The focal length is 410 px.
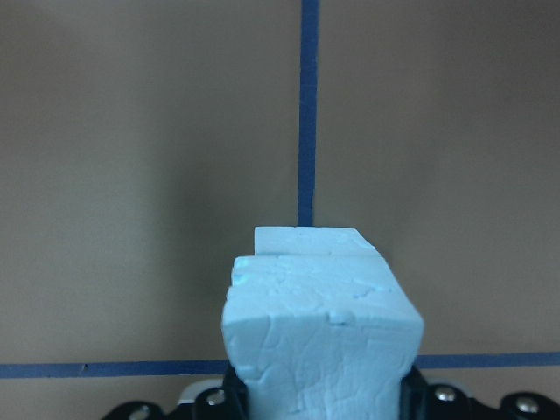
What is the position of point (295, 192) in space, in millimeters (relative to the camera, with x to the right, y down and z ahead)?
(8, -12, 244)

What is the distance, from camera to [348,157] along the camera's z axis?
0.242 meters

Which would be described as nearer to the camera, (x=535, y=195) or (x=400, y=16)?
(x=400, y=16)

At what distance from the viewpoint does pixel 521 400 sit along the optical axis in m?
0.103

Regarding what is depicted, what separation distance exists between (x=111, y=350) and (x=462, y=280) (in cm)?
22.7

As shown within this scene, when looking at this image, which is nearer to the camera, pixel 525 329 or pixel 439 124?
pixel 439 124

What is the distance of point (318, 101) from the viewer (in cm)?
23.6

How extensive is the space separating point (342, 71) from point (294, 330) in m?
0.162

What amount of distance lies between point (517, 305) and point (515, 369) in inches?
1.78

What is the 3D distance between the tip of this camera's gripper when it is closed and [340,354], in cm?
3.6

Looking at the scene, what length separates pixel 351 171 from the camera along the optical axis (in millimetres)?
243

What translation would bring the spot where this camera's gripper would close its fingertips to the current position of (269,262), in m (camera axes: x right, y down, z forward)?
(-0.018, -0.037, 0.005)

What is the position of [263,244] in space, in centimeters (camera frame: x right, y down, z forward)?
(-1.0, 1.8, 22.5)

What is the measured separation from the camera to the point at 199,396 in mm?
109

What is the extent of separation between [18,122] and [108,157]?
2.13 inches

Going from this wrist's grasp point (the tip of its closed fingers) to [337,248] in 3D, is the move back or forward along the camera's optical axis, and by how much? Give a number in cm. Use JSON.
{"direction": "forward", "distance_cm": 6.3}

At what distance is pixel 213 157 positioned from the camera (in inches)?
9.42

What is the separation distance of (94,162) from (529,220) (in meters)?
0.267

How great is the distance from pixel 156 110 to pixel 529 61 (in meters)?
0.218

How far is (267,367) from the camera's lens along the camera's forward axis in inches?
4.98

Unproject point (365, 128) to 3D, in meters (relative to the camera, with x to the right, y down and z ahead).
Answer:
(0.049, -0.049, 0.239)

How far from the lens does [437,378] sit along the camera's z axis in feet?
0.878

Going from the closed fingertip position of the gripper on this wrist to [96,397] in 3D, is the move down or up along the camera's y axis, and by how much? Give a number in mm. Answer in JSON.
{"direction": "down", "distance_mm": 64}

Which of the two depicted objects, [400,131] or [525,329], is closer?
[400,131]

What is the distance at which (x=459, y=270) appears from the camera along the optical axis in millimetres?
256
